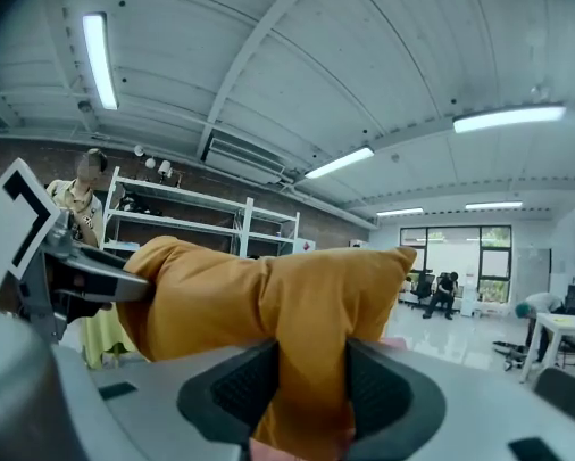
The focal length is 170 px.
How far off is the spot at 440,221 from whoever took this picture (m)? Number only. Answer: 3.440
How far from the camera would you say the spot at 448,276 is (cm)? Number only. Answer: 317.8
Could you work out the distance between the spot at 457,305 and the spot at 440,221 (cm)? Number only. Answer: 237.8
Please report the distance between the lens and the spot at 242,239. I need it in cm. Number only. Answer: 263.0
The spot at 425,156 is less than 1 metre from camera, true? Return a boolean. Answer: false
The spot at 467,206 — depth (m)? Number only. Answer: 2.396
